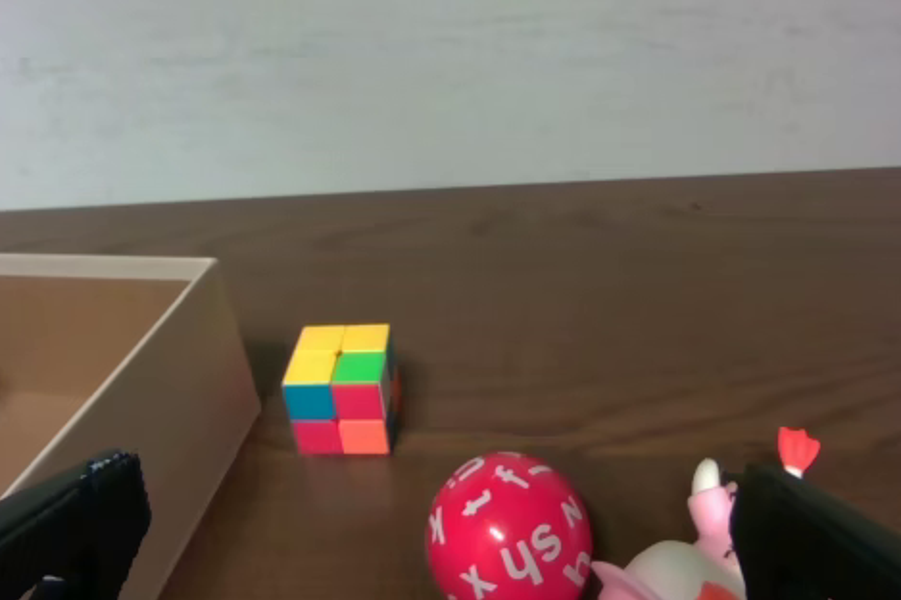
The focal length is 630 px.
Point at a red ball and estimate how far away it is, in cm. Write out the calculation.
Location: (510, 547)
Opposite edges: (427, 539), (590, 539)
Size in pixels = 590 - 427 = 163 px
Physical size ≈ 5.9 cm
Distance = focal length * physical size / size in pixels = 630 * 5.9 / 163 = 22.8 cm
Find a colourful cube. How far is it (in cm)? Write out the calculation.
Location: (340, 383)
Opposite edges: (340, 325), (340, 452)
Size in pixels = 452 - 325 = 127 px
Physical size ≈ 6.7 cm
Distance = focal length * physical size / size in pixels = 630 * 6.7 / 127 = 33.2 cm
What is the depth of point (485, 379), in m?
0.373
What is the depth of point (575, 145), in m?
0.588
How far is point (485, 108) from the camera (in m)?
0.575
